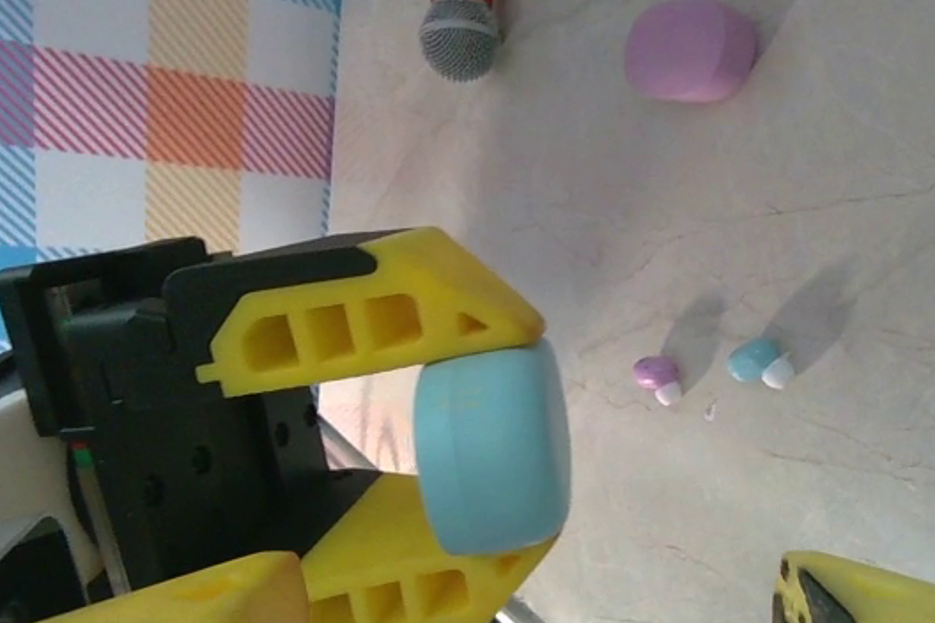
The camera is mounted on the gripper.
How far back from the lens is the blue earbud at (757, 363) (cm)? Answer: Roughly 27.8cm from the viewpoint.
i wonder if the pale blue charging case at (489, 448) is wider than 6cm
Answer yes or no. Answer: no
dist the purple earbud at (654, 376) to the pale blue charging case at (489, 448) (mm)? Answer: Approximately 205mm.
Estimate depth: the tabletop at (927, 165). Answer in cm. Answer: Maybe 23.5cm.
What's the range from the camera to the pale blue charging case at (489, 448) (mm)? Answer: Maybe 130mm.
